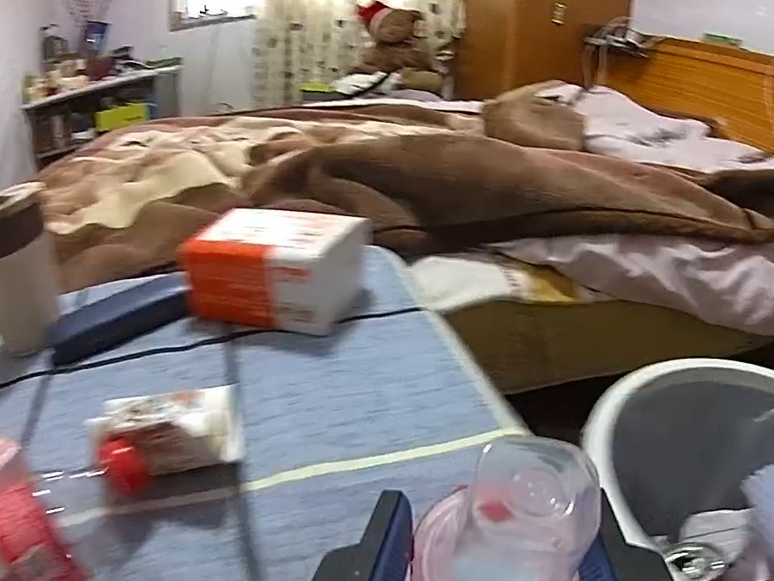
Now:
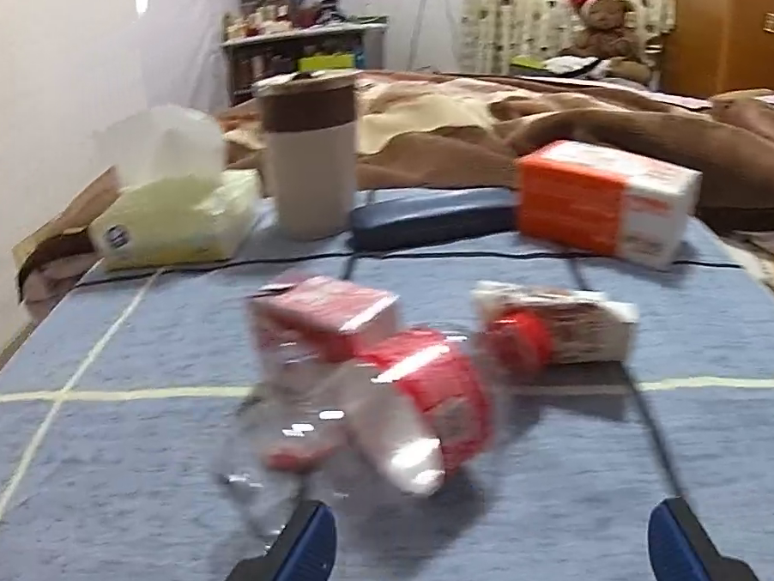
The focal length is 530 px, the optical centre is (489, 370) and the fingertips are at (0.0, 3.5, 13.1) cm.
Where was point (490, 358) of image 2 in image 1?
[104, 482]
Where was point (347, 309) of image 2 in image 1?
out of view
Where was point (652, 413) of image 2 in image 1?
[250, 515]
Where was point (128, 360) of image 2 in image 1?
out of view
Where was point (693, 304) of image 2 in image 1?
[342, 372]
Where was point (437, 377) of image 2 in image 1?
[20, 529]
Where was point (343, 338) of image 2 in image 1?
out of view
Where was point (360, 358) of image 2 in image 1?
out of view
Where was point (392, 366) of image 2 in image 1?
out of view
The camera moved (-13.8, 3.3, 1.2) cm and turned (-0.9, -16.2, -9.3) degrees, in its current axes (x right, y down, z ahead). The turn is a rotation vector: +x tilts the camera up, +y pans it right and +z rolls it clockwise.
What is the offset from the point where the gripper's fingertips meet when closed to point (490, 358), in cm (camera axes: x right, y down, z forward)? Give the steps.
In image 1: (104, 482)
Lens distortion: too large to triangulate
Depth ≈ 25.4 cm
Right of the camera = (x - centre x) · depth / focal length = (490 - 489) · 25.4 / 530 = 0.0 cm
Down from the camera = (y - centre y) · depth / focal length = (358 - 370) · 25.4 / 530 = -0.6 cm
Offset = (right, down, depth) - fingertips = (0.0, -0.6, 25.4) - (0.0, 3.5, 13.1) = (0.0, -4.1, 12.3) cm
Would the fingertips close on that exact spot? no
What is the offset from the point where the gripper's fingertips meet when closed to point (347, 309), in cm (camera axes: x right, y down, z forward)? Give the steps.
In image 1: out of view, so can't triangulate
Depth ≈ 22.2 cm
Right of the camera ≈ -6.2 cm
Down from the camera ≈ -2.7 cm
Offset = (right, down, depth) - fingertips = (-6.2, -2.7, 22.2) - (0.0, 3.5, 13.1) = (-6.2, -6.2, 9.1) cm
Would the fingertips close on that exact spot? no
